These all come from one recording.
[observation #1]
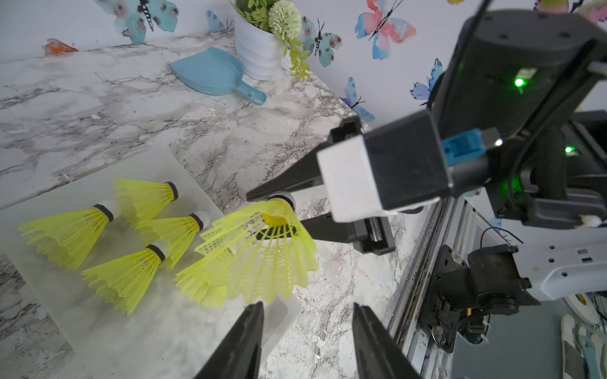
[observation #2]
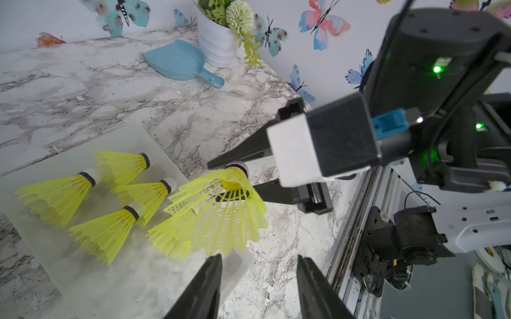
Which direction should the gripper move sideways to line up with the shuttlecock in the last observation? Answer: Left
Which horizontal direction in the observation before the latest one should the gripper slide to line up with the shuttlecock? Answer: Left
